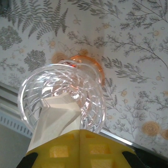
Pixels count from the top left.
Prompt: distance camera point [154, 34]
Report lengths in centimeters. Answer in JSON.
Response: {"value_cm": 26.8}

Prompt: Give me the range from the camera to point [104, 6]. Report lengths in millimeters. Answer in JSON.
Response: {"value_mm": 266}

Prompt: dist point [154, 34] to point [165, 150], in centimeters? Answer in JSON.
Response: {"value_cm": 26.8}

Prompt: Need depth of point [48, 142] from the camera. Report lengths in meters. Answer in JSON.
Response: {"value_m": 0.071}

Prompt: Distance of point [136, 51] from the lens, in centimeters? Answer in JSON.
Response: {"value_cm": 28.1}

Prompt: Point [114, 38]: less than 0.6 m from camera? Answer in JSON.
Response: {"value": true}

